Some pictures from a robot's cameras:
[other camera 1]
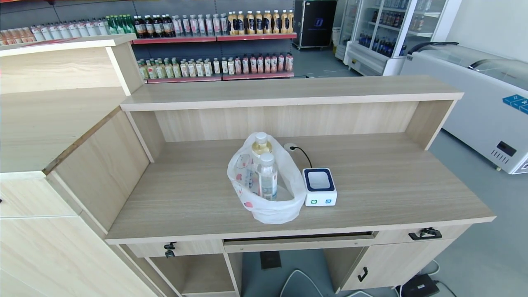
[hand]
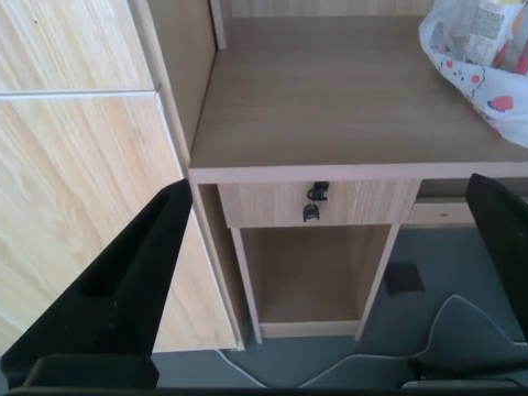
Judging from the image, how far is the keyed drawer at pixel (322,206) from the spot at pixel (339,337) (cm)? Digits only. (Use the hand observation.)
59.6

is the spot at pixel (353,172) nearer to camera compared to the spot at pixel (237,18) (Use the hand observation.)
yes

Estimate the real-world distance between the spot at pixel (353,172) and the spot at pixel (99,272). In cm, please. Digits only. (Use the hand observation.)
41.6

